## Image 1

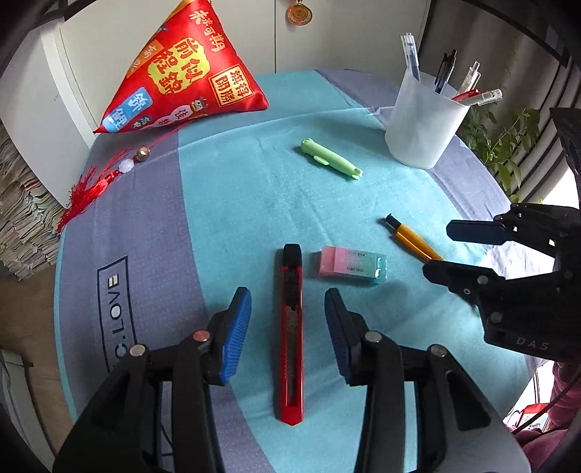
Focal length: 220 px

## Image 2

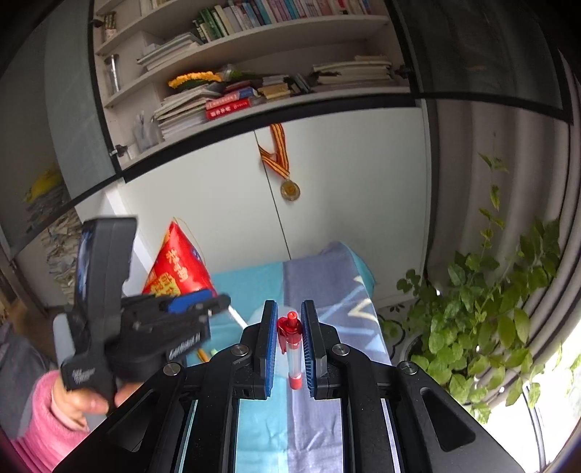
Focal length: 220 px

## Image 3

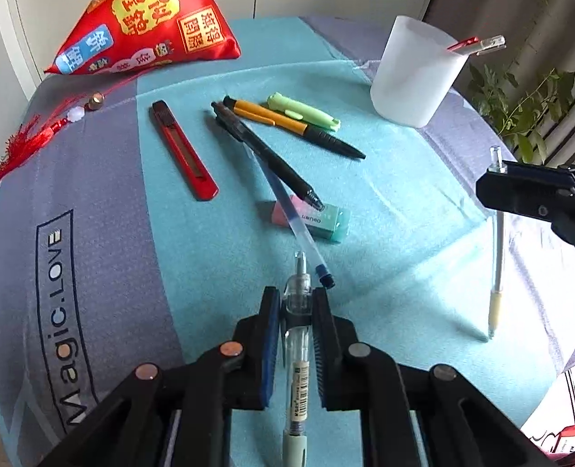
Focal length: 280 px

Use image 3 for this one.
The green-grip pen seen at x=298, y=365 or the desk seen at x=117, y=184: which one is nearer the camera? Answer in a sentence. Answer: That's the green-grip pen.
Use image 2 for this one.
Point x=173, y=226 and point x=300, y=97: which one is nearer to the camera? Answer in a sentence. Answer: That's point x=173, y=226.
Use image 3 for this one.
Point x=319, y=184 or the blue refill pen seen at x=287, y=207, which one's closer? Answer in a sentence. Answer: The nearer one is the blue refill pen seen at x=287, y=207.
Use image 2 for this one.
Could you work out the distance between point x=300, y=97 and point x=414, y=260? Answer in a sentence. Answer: It's about 72.2 centimeters.
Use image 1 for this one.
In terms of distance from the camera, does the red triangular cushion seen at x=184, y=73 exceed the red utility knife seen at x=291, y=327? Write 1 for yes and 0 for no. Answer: 1
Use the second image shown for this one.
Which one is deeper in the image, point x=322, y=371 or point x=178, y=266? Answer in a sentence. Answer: The farther one is point x=178, y=266.
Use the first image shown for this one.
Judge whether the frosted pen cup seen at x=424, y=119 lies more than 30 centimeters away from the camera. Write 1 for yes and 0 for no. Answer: 0
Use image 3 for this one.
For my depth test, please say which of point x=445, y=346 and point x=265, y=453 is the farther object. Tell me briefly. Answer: Probably point x=445, y=346.
